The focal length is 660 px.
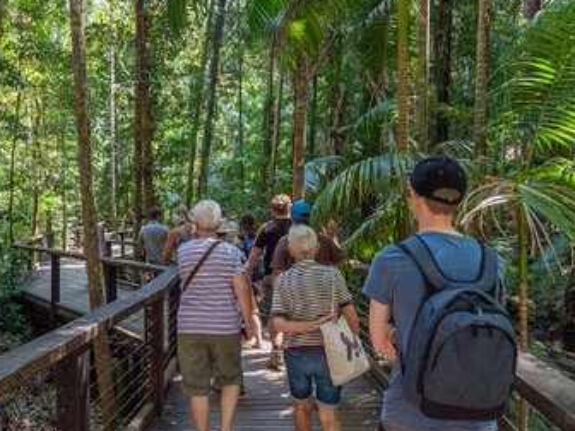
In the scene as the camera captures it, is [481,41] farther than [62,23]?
No

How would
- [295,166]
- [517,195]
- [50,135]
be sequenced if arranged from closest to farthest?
[517,195], [295,166], [50,135]

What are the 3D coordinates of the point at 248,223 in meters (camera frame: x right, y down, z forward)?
(-0.57, 0.11, 9.40)

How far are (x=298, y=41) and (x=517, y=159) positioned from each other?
3.34 meters

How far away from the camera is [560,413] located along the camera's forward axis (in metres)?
2.23

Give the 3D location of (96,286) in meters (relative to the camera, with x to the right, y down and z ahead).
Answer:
(-2.30, 0.85, 7.73)

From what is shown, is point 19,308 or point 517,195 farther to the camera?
point 19,308

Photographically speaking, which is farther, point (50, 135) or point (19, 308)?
point (50, 135)

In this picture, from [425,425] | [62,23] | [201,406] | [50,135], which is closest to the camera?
[425,425]

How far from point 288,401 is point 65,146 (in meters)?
24.0

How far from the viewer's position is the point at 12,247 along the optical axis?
595 inches

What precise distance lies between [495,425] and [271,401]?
397 cm

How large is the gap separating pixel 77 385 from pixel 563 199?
2.52 meters

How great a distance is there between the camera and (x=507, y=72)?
444 centimetres

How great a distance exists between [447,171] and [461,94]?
34.2ft

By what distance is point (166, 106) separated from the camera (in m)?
20.7

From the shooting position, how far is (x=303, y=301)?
3.64 metres

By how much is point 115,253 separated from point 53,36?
24.3 feet

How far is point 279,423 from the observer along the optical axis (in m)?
5.33

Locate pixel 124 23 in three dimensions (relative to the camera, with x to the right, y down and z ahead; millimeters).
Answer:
(-4482, -5240, 17669)

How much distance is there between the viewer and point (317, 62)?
9.12 metres

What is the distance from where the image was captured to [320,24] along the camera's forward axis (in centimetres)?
714

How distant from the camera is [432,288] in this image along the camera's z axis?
2.20 meters
